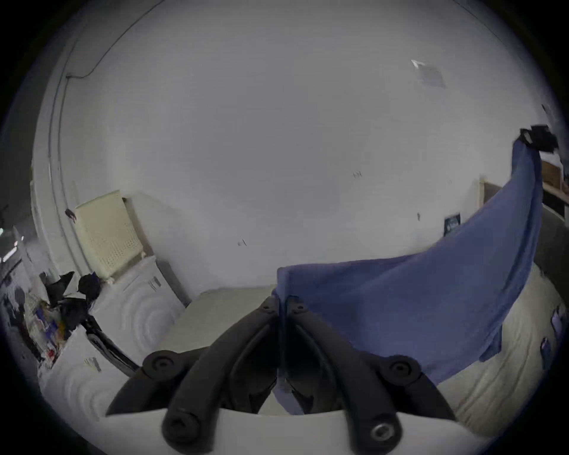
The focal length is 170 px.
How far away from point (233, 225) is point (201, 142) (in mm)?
458

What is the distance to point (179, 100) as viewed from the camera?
1.974 feet

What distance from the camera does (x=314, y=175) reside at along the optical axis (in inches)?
28.17

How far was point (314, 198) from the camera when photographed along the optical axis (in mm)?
753

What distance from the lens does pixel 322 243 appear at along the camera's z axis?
0.82 m

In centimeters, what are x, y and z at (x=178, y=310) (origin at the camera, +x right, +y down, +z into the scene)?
(-72.8, 56.3, 90.7)

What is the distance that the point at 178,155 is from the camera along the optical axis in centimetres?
72.2

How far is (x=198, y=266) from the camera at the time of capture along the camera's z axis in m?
0.97

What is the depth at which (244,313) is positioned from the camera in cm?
73.4

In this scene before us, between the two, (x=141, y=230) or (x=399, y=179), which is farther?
(x=141, y=230)

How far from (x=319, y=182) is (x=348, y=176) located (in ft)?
0.45

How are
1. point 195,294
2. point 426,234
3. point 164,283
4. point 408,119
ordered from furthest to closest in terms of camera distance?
point 195,294 → point 164,283 → point 426,234 → point 408,119

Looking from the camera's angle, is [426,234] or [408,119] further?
[426,234]

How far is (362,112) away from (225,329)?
1158 mm

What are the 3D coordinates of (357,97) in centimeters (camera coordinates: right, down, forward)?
(32.7, -58.9, 55.9)

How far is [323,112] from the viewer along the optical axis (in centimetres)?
60.6

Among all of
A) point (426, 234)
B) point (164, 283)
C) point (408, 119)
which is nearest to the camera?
point (408, 119)

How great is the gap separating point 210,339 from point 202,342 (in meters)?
0.04

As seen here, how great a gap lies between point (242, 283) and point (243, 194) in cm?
54.0

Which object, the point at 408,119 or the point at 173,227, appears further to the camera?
the point at 173,227

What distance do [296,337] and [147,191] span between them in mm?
1189

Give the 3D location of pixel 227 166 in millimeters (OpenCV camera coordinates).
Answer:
(-271, -291, 732)

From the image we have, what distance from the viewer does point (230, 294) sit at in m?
0.90
